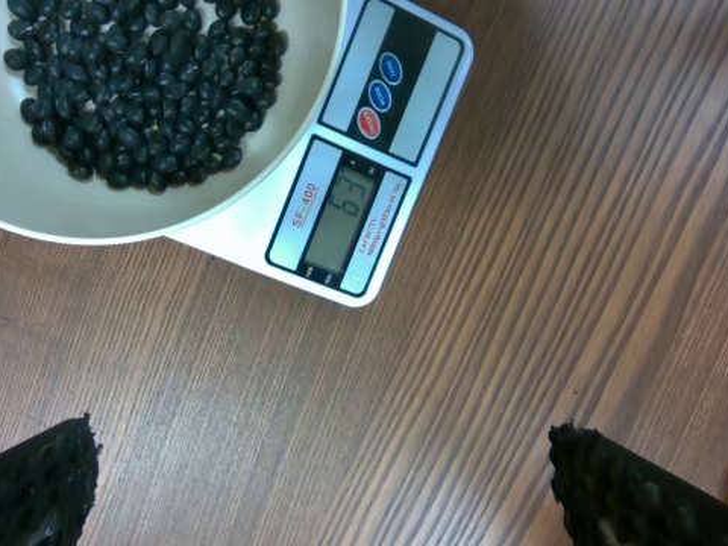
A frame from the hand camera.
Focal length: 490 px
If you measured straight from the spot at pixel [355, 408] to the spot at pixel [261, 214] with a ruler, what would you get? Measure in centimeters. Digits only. 12.2
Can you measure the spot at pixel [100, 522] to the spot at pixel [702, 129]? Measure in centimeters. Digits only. 41.0
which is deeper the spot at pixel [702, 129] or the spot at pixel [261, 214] spot at pixel [702, 129]
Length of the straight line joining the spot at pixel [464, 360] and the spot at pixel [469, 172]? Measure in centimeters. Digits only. 10.6
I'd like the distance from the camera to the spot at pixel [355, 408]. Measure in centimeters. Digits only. 28.2
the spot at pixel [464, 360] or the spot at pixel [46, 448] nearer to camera spot at pixel [46, 448]
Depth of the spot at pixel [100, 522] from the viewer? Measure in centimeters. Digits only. 27.2
